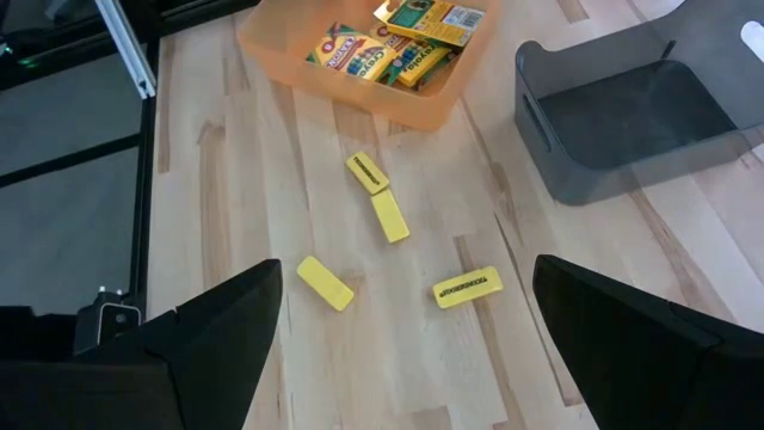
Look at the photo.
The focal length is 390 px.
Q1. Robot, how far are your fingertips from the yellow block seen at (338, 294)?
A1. Roughly 10.0 inches.

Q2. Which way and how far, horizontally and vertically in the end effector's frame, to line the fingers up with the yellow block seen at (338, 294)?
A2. 2.0 inches left and 5.4 inches down.

